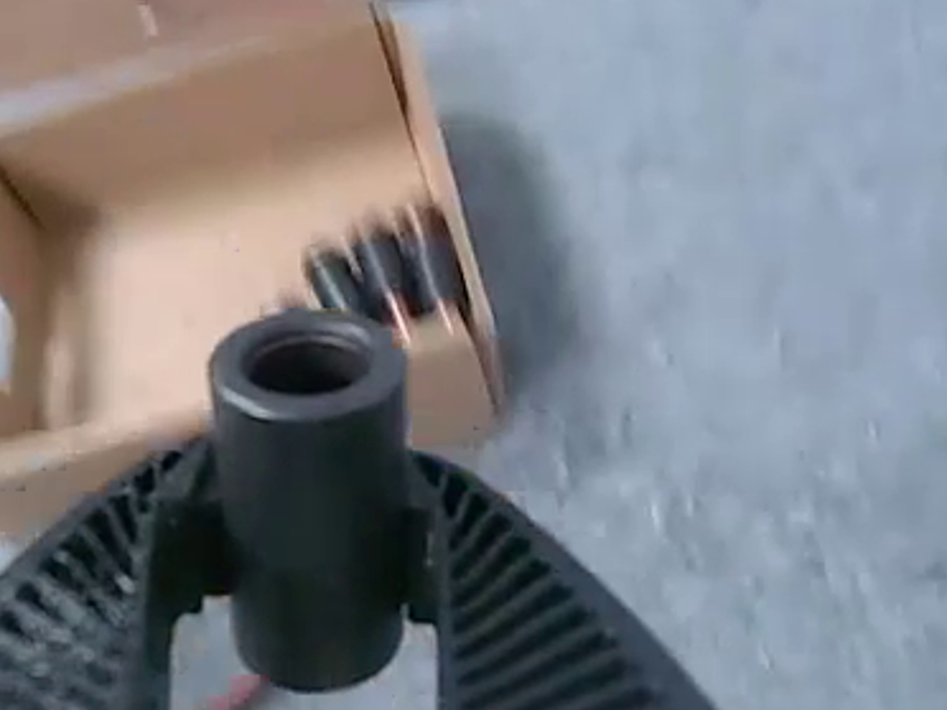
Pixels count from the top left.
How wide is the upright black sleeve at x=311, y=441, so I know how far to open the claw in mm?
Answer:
about 19 millimetres
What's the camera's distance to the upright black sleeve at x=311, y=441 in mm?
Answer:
about 110 millimetres
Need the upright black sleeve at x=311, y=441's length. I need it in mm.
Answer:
about 42 millimetres
